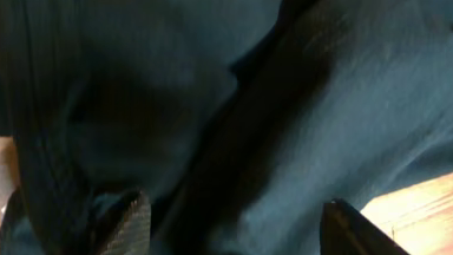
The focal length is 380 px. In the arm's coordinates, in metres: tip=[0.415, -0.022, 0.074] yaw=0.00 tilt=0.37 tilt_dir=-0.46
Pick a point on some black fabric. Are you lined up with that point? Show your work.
Black fabric: at (256, 89)
Where the gripper would land: (186, 86)
Offset right in the image ≈ 0.026 m
Offset up in the image ≈ -0.005 m
Image right, in the arm's axes = (cos(yaw), sin(yaw)) = (cos(0.00), sin(0.00)) = (1.000, 0.000)
Image up, in the arm's axes = (-sin(yaw), cos(yaw)) = (0.000, 1.000)
Move = offset right × image right + offset up × image up = 0.026 × (1.000, 0.000) + (-0.005) × (0.000, 1.000) = (0.026, -0.005) m
New position = tip + move = (0.415, -0.022) + (0.026, -0.005) = (0.441, -0.027) m
Length of the move = √(0.026² + (-0.005)²) = 0.026 m
Lined up (within 0.02 m)? 0.026 ≥ 0.02, so no
